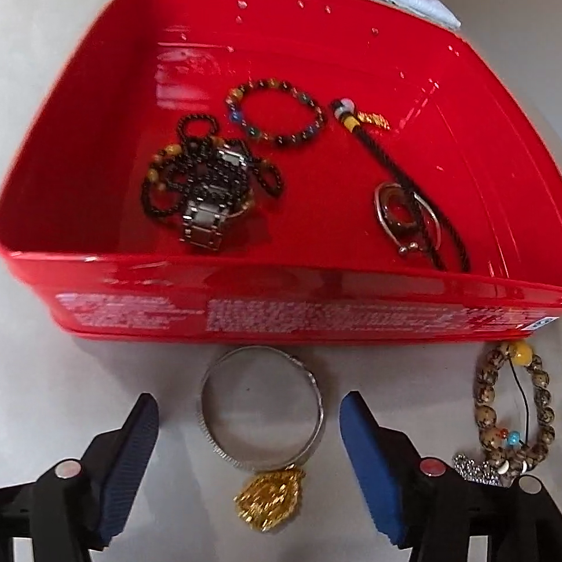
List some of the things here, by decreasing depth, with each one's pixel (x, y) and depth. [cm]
colorful bead bracelet: [235, 96]; 18.8 cm
black braided cord: [411, 189]; 18.3 cm
silver ring pendant: [384, 193]; 17.6 cm
silver metal watch: [204, 221]; 13.9 cm
brown bead bracelet: [504, 452]; 13.3 cm
silver bangle: [272, 497]; 11.4 cm
gold pendant: [271, 499]; 11.4 cm

